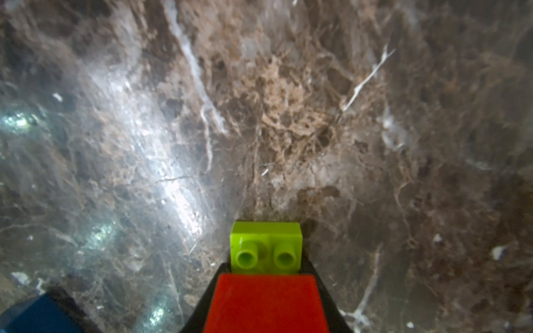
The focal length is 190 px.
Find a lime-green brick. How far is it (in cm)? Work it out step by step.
Position in the image: (265, 244)
Endpoints: (230, 247), (301, 248)
Span in pixels = sqrt((301 - 230)^2 + (248 - 247)^2) = 71 px
Real span: about 3.1 cm
Depth = focal length * real span / span in pixels = 190 * 3.1 / 71 = 8.3 cm
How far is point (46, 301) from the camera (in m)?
0.108
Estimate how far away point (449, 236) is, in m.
0.090
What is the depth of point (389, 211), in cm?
8.7
